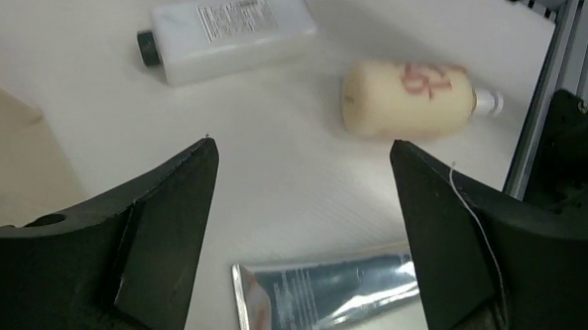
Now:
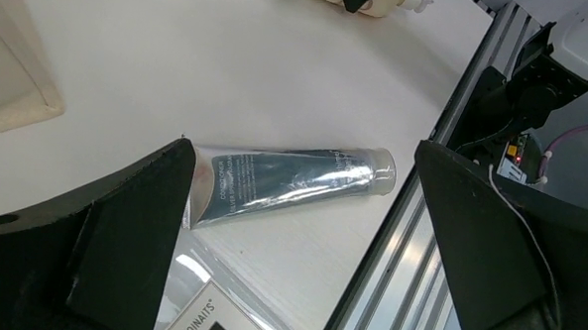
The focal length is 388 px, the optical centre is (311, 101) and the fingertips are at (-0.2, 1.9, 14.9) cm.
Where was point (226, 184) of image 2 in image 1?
[285, 310]
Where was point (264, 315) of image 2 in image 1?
out of view
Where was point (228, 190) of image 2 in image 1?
[288, 317]
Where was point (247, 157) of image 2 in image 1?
[302, 272]
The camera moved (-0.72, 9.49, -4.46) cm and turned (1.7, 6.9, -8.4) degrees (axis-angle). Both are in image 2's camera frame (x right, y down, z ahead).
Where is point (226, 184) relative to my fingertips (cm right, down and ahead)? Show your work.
Match in image 1: (285, 310)
Lens distortion: small
Without the rotation = (285, 310) rotated by (-1.7, -6.9, 8.4) degrees = (204, 320)
Disparity in y = 320 − 184 = 136 px
Pixels from centre = 320 − 101 = 219 px
Depth = (focal length × move down − pixels from centre × move ahead) ÷ disparity = (388 × 9.49 − 219 × (-4.46)) ÷ 136 = (3682.12 − (-976.74)) ÷ 136 = 4658.86 ÷ 136 = 34.3 cm
Right of the camera = (x − centre x) × depth ÷ focal length = (226 − 311) × 34.3 ÷ 388 = -7.5 cm
Down from the camera = (y − centre y) × depth ÷ focal length = (184 − 101) × 34.3 ÷ 388 = 7.3 cm
From the fingertips = (right, down, depth) − fingertips = (-7.5, 7.3, 34.3) − (-0.2, 1.9, 14.9) = (-7.3, 5.4, 19.4) cm
Between the fingers? no
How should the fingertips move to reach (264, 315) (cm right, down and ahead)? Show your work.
Match in image 1: out of view, so can't triangulate
Depth by eye ≈ 27.8 cm
Right of the camera ≈ -3.5 cm
Down from the camera ≈ 15.5 cm
From the fingertips = (right, down, depth) − fingertips = (-3.5, 15.5, 27.8) − (-0.2, 1.9, 14.9) = (-3.3, 13.6, 12.9) cm
Between the fingers? no
